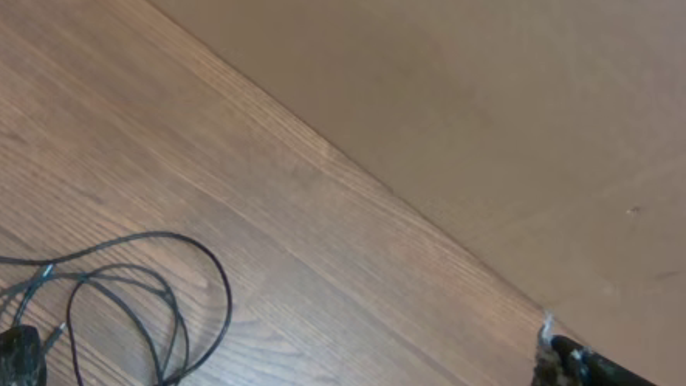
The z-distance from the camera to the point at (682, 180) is 50.1 cm.
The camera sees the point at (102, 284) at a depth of 50.5 cm.
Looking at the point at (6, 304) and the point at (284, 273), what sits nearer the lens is the point at (6, 304).
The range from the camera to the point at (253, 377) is 54.0 cm.
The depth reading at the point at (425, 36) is 51.0 cm.
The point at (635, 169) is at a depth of 51.5 cm.
